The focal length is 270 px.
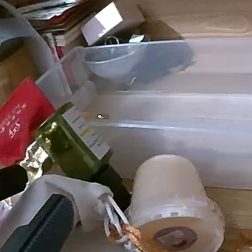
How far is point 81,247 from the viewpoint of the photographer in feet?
0.548

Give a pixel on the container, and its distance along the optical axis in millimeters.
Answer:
(191, 111), 317 millimeters

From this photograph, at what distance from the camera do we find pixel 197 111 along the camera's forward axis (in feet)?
1.031

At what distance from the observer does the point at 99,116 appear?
36.3 centimetres

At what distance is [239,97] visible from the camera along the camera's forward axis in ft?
1.025

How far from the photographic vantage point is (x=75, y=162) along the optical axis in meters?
0.191

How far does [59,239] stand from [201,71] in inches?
10.97

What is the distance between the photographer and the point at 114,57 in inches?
14.20

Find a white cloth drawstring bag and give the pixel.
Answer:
[69,194]

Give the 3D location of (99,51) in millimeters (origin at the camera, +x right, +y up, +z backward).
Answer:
(-39, 101, -363)

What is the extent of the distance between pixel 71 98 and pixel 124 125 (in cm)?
17.6

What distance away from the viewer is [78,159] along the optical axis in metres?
0.190

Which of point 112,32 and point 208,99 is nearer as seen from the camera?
point 208,99

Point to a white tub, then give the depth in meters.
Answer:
(176, 216), 0.143 meters

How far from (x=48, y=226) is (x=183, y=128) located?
4.89 inches

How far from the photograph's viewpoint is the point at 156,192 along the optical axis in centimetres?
16.2

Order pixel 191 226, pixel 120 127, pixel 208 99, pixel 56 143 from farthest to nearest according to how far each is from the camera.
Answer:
pixel 208 99
pixel 120 127
pixel 56 143
pixel 191 226

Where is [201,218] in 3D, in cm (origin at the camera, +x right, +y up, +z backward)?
(4.2, -5.4, -14.4)

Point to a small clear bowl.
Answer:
(109, 65)

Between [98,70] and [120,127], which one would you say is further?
[98,70]

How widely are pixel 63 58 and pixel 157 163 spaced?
0.731ft
